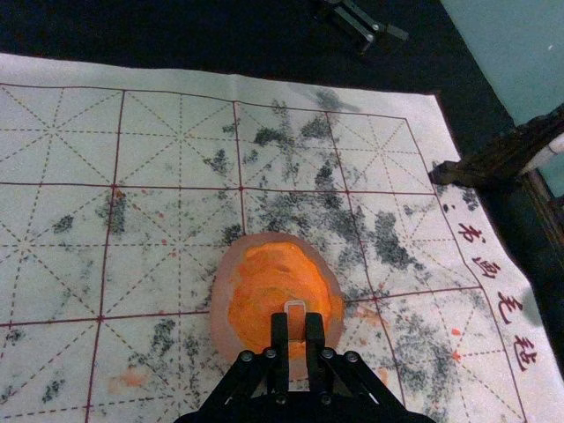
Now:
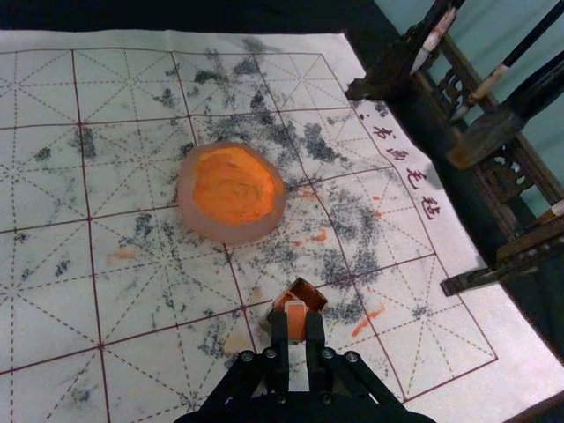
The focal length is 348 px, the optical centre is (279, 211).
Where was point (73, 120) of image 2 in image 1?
[107, 180]
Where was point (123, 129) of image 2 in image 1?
[162, 199]
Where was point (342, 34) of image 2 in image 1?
[432, 97]
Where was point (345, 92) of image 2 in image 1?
[428, 173]
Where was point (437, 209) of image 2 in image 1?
[533, 355]
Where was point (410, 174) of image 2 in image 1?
[501, 302]
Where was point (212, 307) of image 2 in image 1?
out of view
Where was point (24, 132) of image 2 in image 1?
[49, 192]
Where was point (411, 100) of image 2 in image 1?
[509, 191]
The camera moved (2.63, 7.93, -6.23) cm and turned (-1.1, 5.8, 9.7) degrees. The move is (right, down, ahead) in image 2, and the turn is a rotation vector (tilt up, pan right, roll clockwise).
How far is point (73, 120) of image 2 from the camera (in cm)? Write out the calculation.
Same point in image 1: (107, 180)
Lens distortion: small
With the camera's turn undone = (107, 180) rotated by (1.1, -5.8, -9.7) degrees = (57, 206)
Shift in y = 206 - 120 = 86 px
Pixels from centre = 206 - 211 = -5 px
Depth = (focal length * move down - pixels from centre * move ahead) / shift = (348 * 7.93 - (-5) * (-6.23)) / 86 = (2759.64 - 31.15) / 86 = 2728.49 / 86 = 31.7 cm
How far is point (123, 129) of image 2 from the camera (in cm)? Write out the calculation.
Same point in image 1: (162, 199)
Lens distortion: small
With the camera's turn undone = (162, 199) rotated by (1.1, -5.8, -9.7) degrees = (120, 215)
Shift in y = 215 - 129 = 86 px
Pixels from centre = 215 - 211 = 4 px
Depth = (focal length * move down - pixels from centre * move ahead) / shift = (348 * 7.93 - 4 * (-6.23)) / 86 = (2759.64 - (-24.92)) / 86 = 2784.56 / 86 = 32.4 cm
